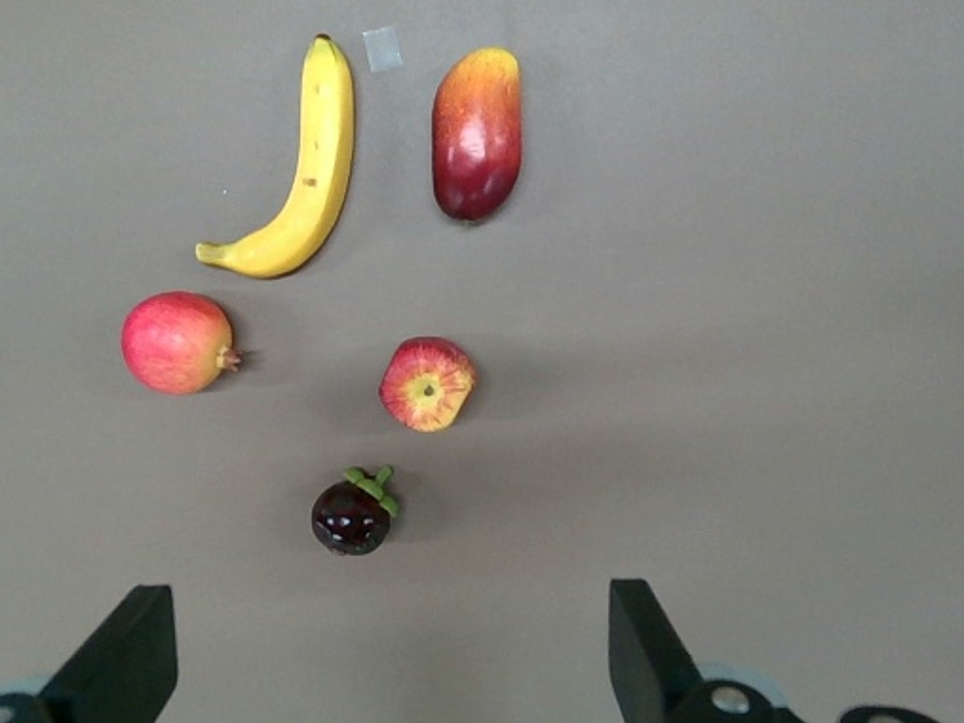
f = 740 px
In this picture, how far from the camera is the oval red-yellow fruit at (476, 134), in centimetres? 50.0
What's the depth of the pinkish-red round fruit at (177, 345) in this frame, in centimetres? 52.3
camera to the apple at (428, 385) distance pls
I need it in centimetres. 52.8
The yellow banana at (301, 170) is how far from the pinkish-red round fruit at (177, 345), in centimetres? 15.3
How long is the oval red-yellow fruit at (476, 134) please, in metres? 0.115
